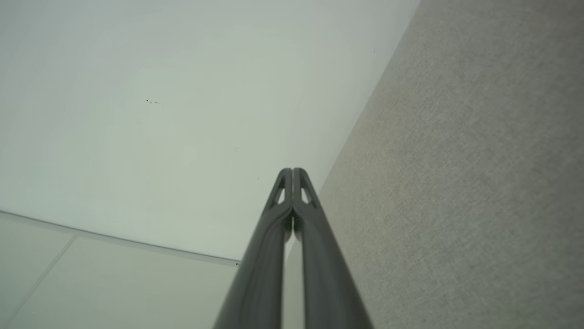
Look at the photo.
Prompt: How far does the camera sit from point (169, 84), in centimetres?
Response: 54.7 centimetres

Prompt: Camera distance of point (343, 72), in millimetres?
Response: 549 millimetres

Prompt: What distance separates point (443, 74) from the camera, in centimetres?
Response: 21.2 centimetres

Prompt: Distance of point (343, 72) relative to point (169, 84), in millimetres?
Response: 430 millimetres

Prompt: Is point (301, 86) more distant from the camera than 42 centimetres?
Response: yes

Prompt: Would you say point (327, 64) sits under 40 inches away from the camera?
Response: yes

